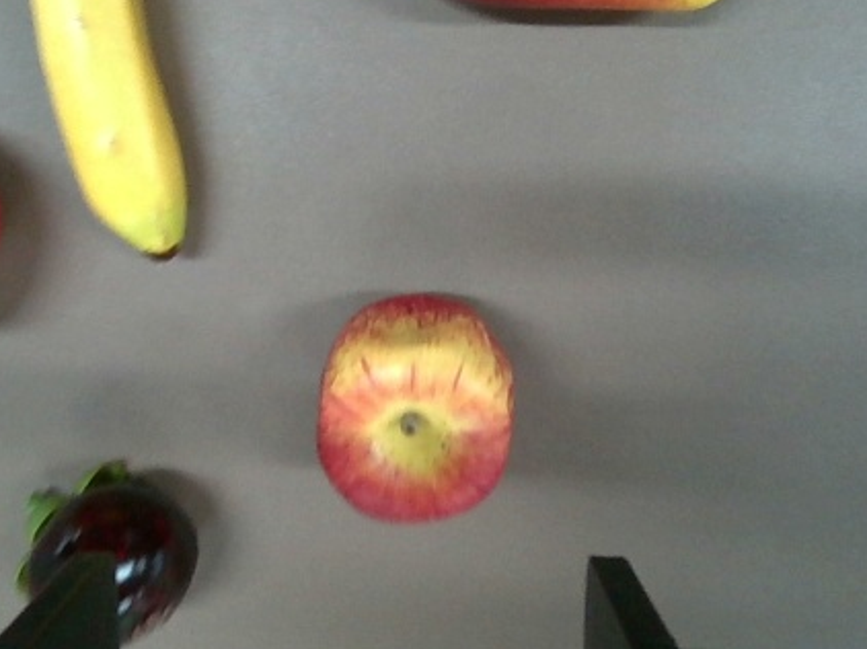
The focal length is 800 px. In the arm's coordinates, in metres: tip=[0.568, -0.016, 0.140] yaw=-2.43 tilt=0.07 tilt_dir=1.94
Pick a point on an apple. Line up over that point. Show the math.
Apple: pixel (416, 417)
Where the gripper would land: (374, 454)
Error right in the image ≈ 0.013 m
Error up in the image ≈ 0.012 m
Image right, in the arm's axes = (cos(yaw), sin(yaw)) = (cos(-2.43), sin(-2.43)) = (-0.757, -0.653)
Image up, in the arm's axes = (-sin(yaw), cos(yaw)) = (0.653, -0.757)
Move = error right × image right + error up × image up = 0.013 × (-0.757, -0.653) + 0.012 × (0.653, -0.757) = (-0.002, -0.018) m
Goal = tip + move = (0.568, -0.016) + (-0.002, -0.018) = (0.566, -0.034) m
Distance to move = √((-0.002)² + (-0.018)²) = 0.018 m
Lined up before the move (within 0.02 m)? 0.018 < 0.02, so yes
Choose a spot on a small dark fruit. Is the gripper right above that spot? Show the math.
Small dark fruit: pixel (118, 514)
Where the gripper would land: (374, 454)
Error right in the image ≈ -0.095 m
Error up in the image ≈ -0.033 m
Image right, in the arm's axes = (cos(yaw), sin(yaw)) = (cos(-2.43), sin(-2.43)) = (-0.757, -0.653)
Image up, in the arm's axes = (-sin(yaw), cos(yaw)) = (0.653, -0.757)
Move = error right × image right + error up × image up = -0.095 × (-0.757, -0.653) + (-0.033) × (0.653, -0.757) = (0.050, 0.087) m
Goal = tip + move = (0.568, -0.016) + (0.050, 0.087) = (0.618, 0.071) m
Distance to move = √(0.050² + 0.087²) = 0.100 m
Lined up (within 0.02 m)? 0.100 ≥ 0.02, so no
